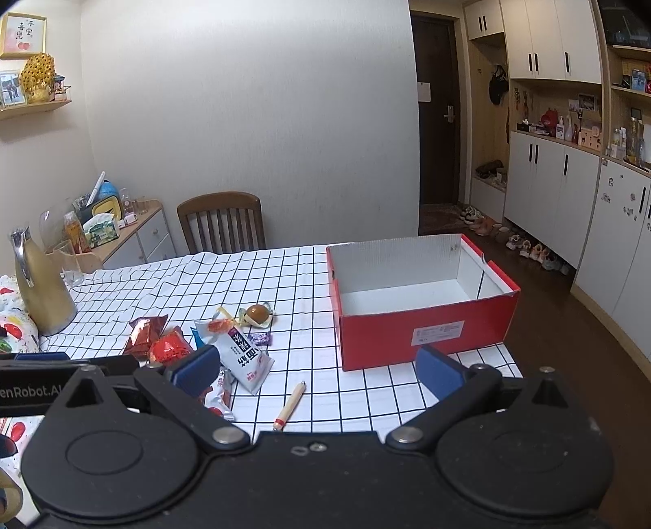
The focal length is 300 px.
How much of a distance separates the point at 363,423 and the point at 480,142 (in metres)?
3.049

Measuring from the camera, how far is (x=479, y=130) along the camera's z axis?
2.428 metres

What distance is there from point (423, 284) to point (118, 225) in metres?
1.184

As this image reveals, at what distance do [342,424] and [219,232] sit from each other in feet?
3.975

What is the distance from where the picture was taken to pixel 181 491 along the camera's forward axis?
38 millimetres

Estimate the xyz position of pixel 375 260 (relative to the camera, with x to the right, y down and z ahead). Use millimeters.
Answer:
(103, -33, 559)

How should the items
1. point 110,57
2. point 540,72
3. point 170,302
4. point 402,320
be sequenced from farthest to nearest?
point 540,72, point 110,57, point 170,302, point 402,320

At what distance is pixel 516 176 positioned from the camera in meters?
1.953

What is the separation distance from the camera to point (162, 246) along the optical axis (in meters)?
1.279

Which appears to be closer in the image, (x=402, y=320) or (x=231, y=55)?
(x=402, y=320)

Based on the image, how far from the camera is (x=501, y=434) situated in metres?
0.051

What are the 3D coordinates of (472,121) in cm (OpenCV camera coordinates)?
(148.3, -151.6, 238.1)

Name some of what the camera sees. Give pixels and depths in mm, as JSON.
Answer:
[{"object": "red box", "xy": [423, 330], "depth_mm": 387}]

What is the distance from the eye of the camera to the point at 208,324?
0.406 meters

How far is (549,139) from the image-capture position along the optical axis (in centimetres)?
149.2

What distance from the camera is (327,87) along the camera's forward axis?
43.86 inches

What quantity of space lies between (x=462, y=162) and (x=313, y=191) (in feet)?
7.142

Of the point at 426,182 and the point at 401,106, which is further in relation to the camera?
the point at 426,182
